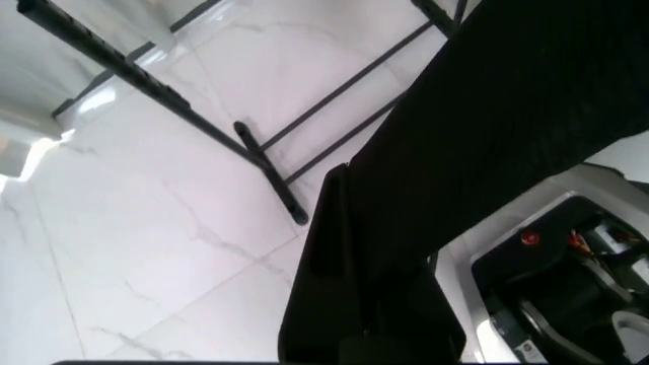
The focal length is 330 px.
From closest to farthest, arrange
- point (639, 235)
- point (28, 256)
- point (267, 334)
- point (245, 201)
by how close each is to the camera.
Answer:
point (639, 235), point (267, 334), point (245, 201), point (28, 256)

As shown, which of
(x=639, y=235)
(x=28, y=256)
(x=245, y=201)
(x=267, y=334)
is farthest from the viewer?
(x=28, y=256)

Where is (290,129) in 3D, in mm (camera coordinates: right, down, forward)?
(-108, -182, 1071)

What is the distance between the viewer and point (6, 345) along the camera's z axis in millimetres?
1118

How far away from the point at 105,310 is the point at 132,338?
13.7cm

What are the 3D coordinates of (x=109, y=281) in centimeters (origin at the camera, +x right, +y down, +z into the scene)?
(-72.6, 32.6, 109.3)

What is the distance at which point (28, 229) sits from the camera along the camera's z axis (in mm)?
1195

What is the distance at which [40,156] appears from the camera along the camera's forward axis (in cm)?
125.3

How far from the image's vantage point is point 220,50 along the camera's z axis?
1194 millimetres

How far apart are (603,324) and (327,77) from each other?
0.943 meters

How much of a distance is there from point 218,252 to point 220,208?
5.63 inches

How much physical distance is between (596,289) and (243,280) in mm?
868

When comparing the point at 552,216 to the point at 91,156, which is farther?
the point at 91,156

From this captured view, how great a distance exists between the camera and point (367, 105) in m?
1.041

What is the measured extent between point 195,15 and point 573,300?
143.8 centimetres

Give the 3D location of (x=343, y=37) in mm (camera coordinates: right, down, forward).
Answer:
(67, -503, 1107)

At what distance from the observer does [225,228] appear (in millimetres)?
1051

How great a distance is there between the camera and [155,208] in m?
1.114

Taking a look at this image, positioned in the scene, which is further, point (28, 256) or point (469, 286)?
point (28, 256)

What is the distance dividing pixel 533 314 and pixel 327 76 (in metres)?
0.866

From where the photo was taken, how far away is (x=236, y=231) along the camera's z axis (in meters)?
1.041

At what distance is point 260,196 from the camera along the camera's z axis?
41.34 inches
